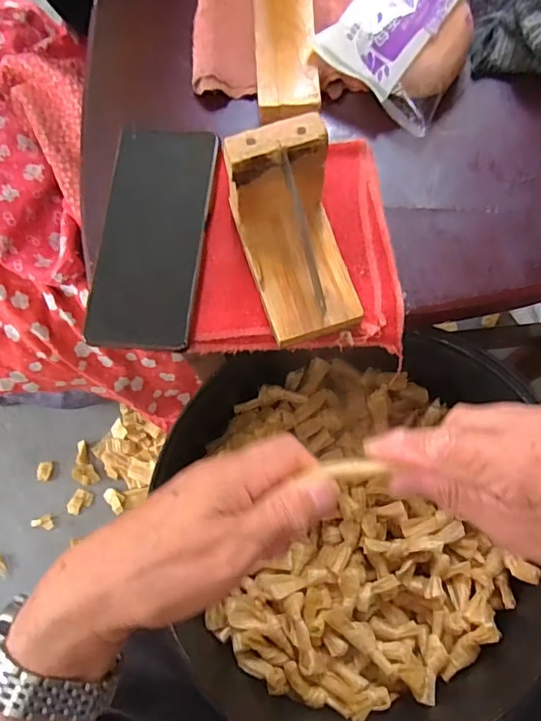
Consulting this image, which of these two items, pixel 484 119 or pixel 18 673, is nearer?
pixel 18 673

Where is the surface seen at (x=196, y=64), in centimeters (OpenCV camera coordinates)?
(-5.4, -22.2, 43.9)

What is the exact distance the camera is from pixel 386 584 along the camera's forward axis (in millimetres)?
432

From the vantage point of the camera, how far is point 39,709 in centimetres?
20.8

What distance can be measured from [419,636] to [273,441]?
299 millimetres

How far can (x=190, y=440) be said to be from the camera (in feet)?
1.406

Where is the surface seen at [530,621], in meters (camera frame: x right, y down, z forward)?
(0.221, 0.223, 0.412)

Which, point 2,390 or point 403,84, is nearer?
point 403,84

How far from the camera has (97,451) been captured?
2.636ft

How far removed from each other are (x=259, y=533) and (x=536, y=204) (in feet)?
1.055

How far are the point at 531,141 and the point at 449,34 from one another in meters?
0.098

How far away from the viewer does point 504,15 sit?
426 mm

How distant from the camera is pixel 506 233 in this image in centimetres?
38.6

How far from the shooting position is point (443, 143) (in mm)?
425

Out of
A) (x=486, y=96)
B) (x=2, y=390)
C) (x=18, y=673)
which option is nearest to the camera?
(x=18, y=673)

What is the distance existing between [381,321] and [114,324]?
18.7 cm

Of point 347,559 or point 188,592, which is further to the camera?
point 347,559

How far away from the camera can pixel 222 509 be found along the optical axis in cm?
23.7

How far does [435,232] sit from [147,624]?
31.7 cm

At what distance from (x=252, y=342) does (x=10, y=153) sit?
1.458 ft

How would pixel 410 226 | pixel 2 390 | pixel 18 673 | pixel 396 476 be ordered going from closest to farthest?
pixel 18 673 < pixel 396 476 < pixel 410 226 < pixel 2 390

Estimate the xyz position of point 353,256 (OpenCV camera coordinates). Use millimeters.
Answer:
(61, -70, 385)

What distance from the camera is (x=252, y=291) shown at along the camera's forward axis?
38.4 centimetres
